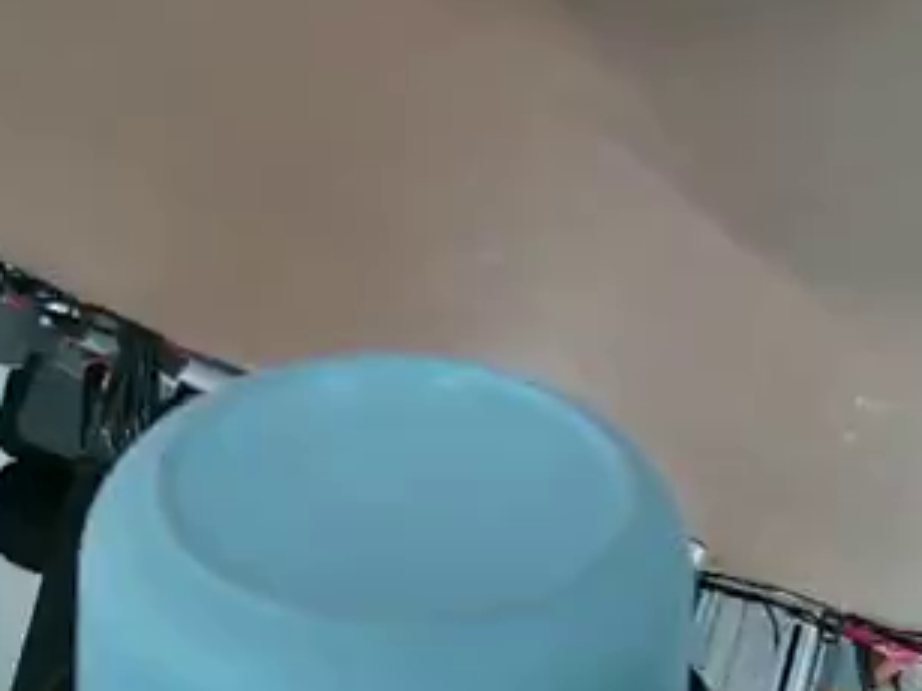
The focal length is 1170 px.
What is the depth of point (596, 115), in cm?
17.6
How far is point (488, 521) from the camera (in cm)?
10.4
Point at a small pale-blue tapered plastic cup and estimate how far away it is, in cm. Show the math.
Pixel: (388, 584)
Endpoints: (79, 669), (686, 669)
Size in the image = 686 − 79 = 607 px
Real size ≈ 5.3 cm
Distance from the camera = focal length × real size ÷ size in the image = 1170 × 5.3 ÷ 607 = 10.2 cm
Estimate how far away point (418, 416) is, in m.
0.12
